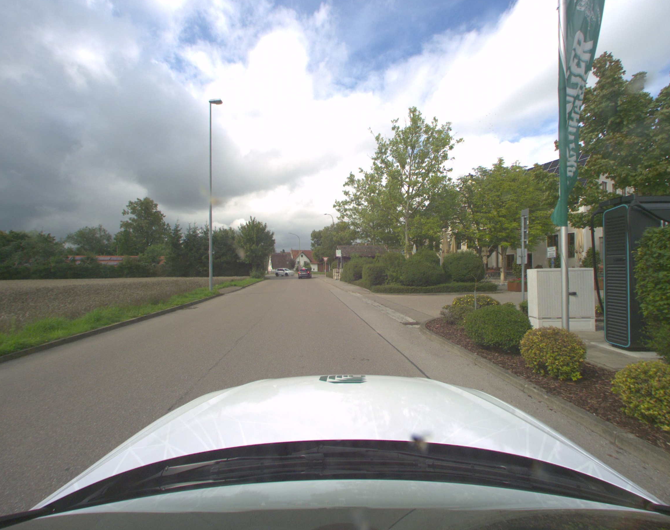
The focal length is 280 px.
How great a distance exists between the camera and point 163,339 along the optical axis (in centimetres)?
662

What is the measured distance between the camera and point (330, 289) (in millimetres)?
20216

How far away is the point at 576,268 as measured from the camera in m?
5.80

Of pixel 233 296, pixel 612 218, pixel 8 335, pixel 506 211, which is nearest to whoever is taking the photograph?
pixel 612 218

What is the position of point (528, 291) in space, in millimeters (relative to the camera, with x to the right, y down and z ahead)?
(4188, 572, 6051)

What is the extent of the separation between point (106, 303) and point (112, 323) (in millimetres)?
2596

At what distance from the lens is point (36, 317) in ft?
25.2

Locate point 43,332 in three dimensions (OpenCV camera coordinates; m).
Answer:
(-6.80, 1.55, 6.68)

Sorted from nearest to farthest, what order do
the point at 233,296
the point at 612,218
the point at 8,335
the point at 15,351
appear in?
1. the point at 612,218
2. the point at 15,351
3. the point at 8,335
4. the point at 233,296

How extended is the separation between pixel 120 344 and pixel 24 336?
2.08 meters

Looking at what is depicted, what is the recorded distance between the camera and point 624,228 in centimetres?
414

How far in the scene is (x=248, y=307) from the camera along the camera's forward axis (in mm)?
11847

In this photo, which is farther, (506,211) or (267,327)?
(506,211)

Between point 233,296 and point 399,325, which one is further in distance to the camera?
point 233,296

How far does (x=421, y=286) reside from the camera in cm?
1522

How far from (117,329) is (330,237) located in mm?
35399

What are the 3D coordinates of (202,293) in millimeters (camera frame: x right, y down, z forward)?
(-7944, 1661, 17146)

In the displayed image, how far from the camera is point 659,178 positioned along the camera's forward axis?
270 inches

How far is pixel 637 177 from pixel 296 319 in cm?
929

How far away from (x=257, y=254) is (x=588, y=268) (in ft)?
132

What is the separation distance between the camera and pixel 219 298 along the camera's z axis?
54.0ft

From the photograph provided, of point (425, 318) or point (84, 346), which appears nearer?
point (84, 346)

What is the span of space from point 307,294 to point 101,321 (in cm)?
1053
